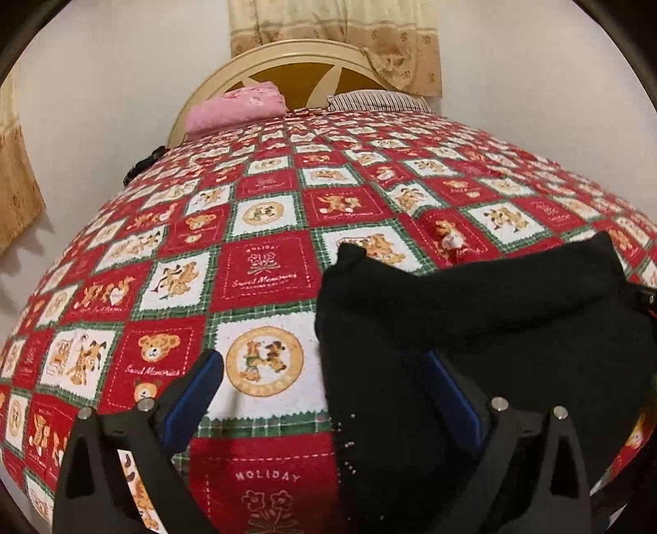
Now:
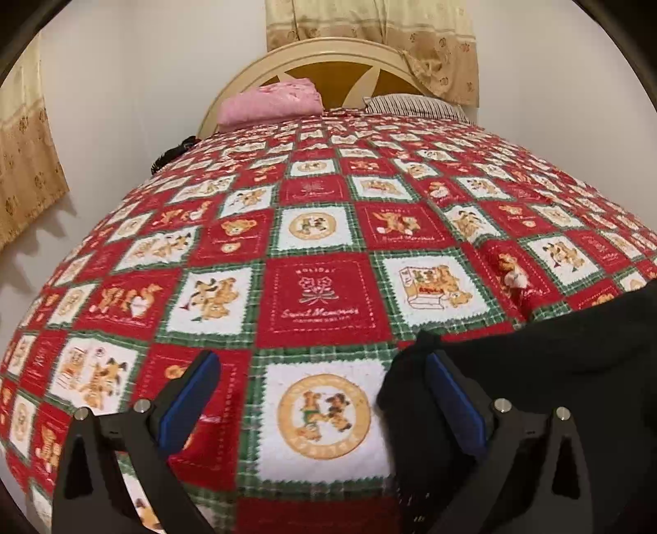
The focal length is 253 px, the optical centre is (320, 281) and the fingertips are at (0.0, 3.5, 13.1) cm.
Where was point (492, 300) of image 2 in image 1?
[424, 259]
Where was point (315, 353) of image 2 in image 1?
[258, 311]
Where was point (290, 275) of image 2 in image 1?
[241, 254]
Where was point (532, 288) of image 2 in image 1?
[468, 247]
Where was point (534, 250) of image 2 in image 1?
[474, 216]
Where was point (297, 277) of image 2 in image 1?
[246, 254]
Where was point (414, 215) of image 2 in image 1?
[356, 196]
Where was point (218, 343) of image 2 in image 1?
[180, 313]
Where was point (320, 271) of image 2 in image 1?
[266, 248]
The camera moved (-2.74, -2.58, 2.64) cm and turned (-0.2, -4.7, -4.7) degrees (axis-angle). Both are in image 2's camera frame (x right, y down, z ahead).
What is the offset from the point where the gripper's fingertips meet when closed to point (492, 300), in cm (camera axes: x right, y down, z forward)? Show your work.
Same point in image 1: (424, 259)
Lens distortion: too large to triangulate
Estimated depth ≈ 15.9 cm
Right of the camera ≈ 13.0 cm
Down from the camera ≈ 1.5 cm
Offset = (right, down, depth) − fingertips = (13.0, 1.5, 15.9) − (0.0, 3.5, 13.1) = (13.0, -2.0, 2.8) cm
Would closing now pinch that exact spot? no
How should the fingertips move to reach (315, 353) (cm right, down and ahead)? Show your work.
Same point in image 1: (258, 311)
Lens distortion: small
Corrected for the turn = (258, 311) rotated by (0.2, 4.7, 4.7) degrees = (277, 305)
Disparity in y = 305 − 353 = -48 px
Pixels from centre = 305 − 281 = 24 px
Depth = (focal length × move down − pixels from centre × move ahead) / disparity = (253 × (-2.58) − 24 × 2.64) / (-48) = (-652.74 − 63.36) / (-48) = -716.1 / (-48) = 14.9 cm
Right of the camera ≈ -0.3 cm
Down from the camera ≈ 4.4 cm
Offset = (right, down, depth) − fingertips = (-0.3, 4.4, 14.9) − (0.0, 3.5, 13.1) = (-0.3, 0.9, 1.8) cm
Would closing now pinch that exact spot? no
